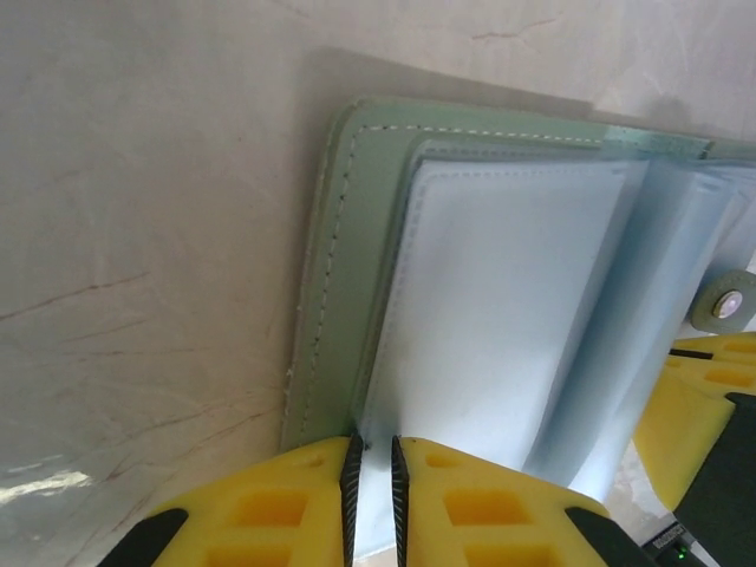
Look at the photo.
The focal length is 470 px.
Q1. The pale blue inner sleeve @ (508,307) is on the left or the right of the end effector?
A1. Right.

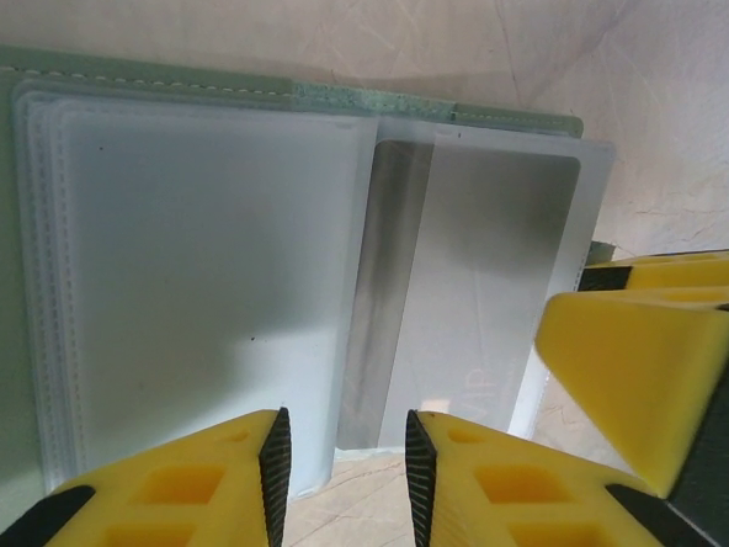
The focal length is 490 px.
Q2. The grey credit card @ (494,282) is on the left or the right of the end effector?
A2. Right.

